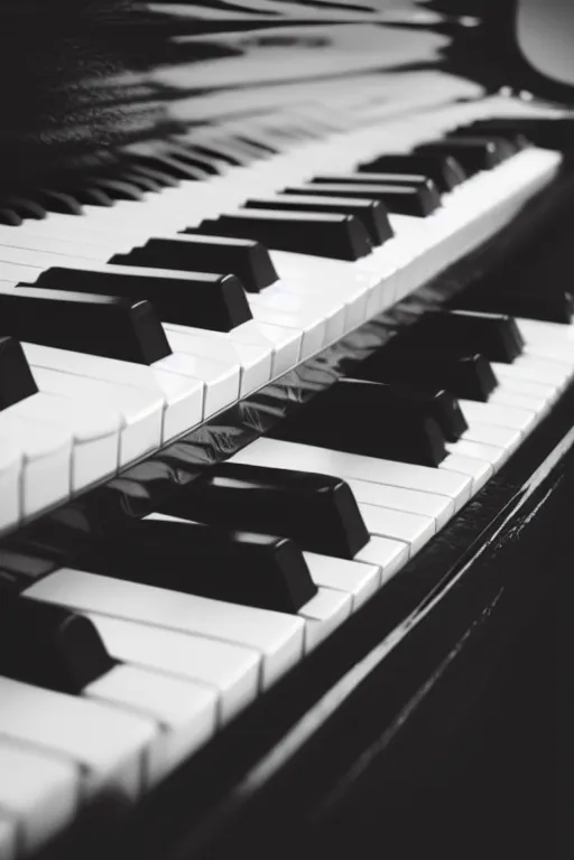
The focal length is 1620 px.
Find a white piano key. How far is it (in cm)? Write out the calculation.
Location: (179, 615)
Edge pixels: (38, 581), (301, 644)
Span in pixels = √((301 − 38)² + (644 − 581)²) = 270 px
Real span ≈ 9.9 cm
Depth = focal length × real span ÷ span in pixels = 1620 × 9.9 ÷ 270 = 59.4 cm
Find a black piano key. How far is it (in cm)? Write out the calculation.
Location: (206, 562)
Edge pixels: (90, 549), (312, 580)
Span in pixels = √((312 − 90)² + (580 − 549)²) = 224 px
Real span ≈ 8.5 cm
Depth = focal length × real span ÷ span in pixels = 1620 × 8.5 ÷ 224 = 61.5 cm
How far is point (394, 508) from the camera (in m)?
0.71
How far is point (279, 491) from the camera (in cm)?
67.6
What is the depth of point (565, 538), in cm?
78.6
